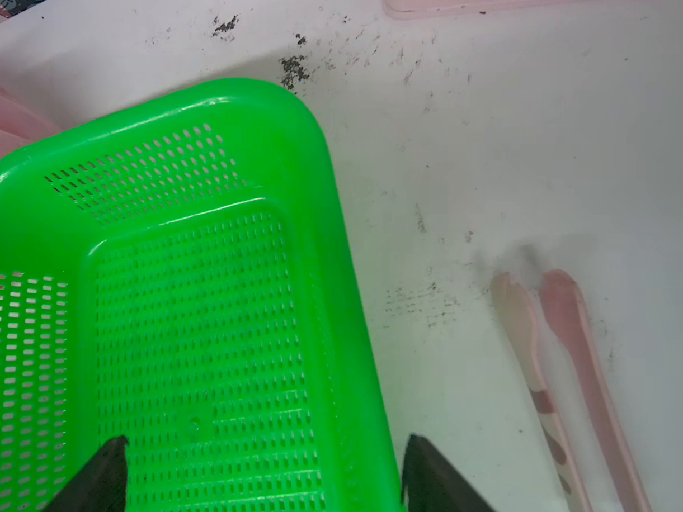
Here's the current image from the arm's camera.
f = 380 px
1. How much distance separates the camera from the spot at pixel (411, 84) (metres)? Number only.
0.311
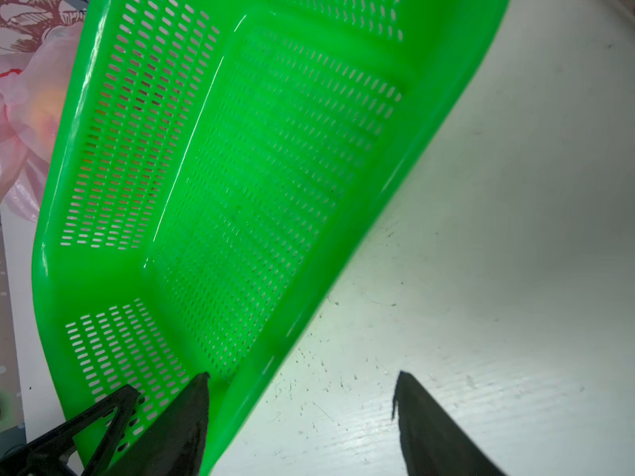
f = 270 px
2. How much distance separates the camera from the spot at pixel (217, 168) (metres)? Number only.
0.260
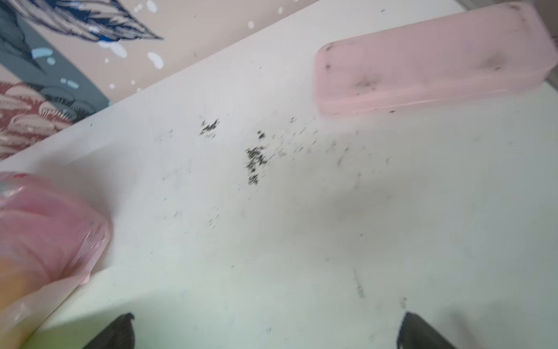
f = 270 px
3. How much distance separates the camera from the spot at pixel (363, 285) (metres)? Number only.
0.223
